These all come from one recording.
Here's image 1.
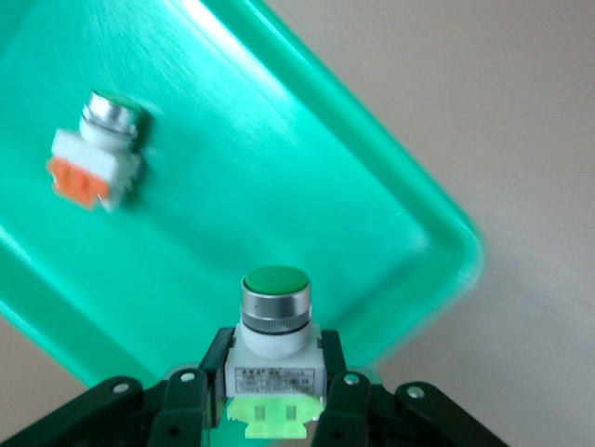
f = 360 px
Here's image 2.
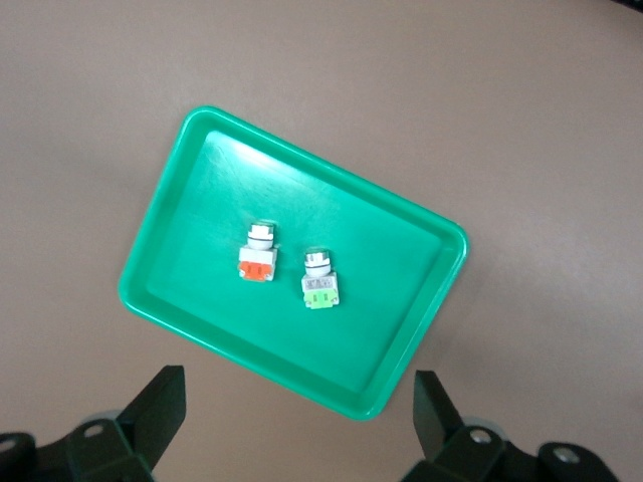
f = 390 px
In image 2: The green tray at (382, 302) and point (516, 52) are 12.0 inches apart.
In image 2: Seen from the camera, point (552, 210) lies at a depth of 16.9 inches.
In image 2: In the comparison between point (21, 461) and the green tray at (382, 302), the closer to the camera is point (21, 461).
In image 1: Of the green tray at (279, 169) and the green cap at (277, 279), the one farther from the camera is the green tray.
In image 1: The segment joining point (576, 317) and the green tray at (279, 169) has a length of 8.4 inches.
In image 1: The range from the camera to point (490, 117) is 8.1 inches.
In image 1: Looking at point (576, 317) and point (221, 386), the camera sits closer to point (221, 386).
